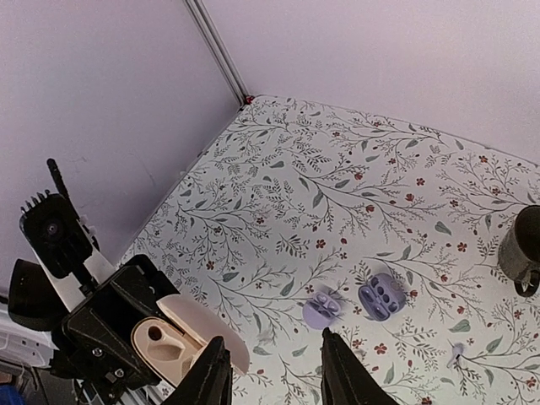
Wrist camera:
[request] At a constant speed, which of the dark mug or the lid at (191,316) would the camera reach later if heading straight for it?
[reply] the dark mug
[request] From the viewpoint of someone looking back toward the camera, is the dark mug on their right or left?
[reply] left
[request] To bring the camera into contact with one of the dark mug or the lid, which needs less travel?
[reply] the lid
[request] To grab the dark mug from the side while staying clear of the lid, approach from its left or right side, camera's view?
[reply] right
